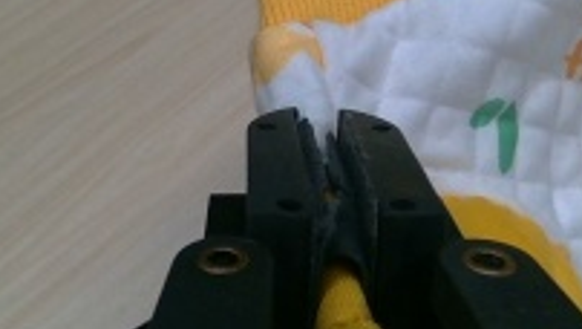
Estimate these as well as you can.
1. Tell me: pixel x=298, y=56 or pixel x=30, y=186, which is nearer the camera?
pixel x=298, y=56
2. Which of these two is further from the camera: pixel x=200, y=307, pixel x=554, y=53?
pixel x=554, y=53
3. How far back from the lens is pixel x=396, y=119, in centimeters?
11.0
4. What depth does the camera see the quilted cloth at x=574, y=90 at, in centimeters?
12.6
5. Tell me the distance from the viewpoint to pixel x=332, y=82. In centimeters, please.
11.5
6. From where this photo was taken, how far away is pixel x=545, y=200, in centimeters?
12.0
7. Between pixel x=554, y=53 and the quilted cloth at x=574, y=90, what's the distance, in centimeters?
1.2
